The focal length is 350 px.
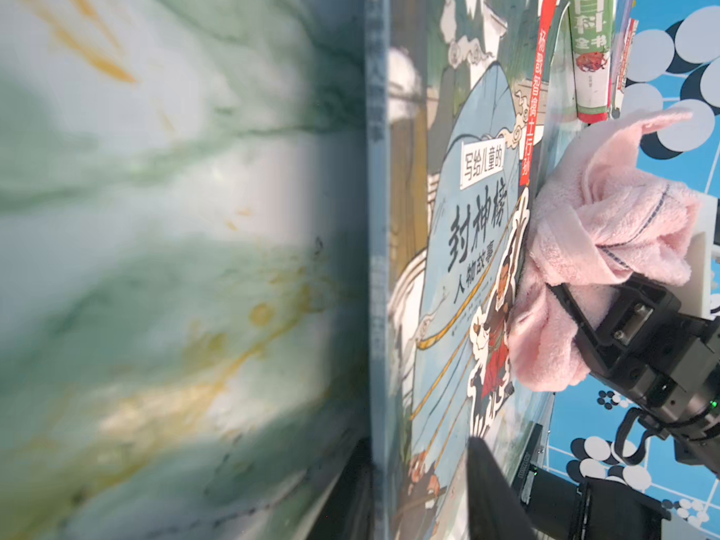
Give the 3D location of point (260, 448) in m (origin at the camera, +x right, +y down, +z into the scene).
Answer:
(-0.019, 0.034, 0.076)

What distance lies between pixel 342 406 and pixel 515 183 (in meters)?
0.134

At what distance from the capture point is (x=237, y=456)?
0.072m

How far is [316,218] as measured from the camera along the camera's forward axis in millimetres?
76

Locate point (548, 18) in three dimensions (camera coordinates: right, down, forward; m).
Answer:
(0.105, -0.132, 0.178)

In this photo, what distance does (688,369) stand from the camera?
0.574ft

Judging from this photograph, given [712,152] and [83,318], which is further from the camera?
[712,152]

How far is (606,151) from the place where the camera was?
0.200 metres

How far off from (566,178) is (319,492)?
216mm

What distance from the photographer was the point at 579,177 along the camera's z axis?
205 mm

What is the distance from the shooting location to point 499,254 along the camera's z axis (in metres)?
0.163

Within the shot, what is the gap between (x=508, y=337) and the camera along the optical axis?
0.216 m

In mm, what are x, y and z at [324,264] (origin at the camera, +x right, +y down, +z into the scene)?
(-7, -1, 80)

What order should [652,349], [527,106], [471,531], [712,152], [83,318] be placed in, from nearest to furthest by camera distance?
[83,318]
[471,531]
[527,106]
[652,349]
[712,152]

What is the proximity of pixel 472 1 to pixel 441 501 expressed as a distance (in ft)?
0.566

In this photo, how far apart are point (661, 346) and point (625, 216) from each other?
7.9cm

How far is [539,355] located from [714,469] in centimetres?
15.5

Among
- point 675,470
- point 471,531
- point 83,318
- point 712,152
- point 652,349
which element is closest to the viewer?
point 83,318

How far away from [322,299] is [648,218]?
0.652 ft

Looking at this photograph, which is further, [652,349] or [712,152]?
[712,152]

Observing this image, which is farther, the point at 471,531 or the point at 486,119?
the point at 486,119

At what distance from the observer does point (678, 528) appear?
31.8cm

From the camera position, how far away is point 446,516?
16.6 cm
